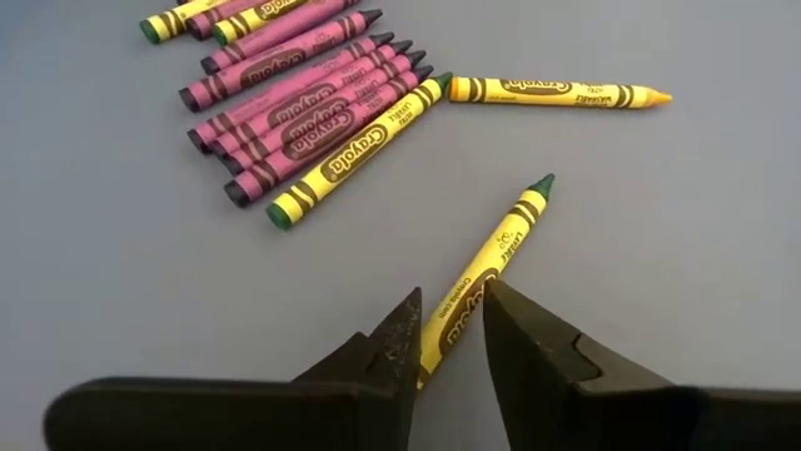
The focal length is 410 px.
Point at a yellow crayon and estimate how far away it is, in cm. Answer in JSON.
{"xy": [471, 89], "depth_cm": 14.7}
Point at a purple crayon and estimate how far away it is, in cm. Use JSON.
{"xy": [209, 129], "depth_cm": 12.9}
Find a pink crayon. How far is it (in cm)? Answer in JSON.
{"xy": [273, 169], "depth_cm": 12.7}
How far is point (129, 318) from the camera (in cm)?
10.7
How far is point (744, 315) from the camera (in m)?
0.119
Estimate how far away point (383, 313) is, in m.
0.112
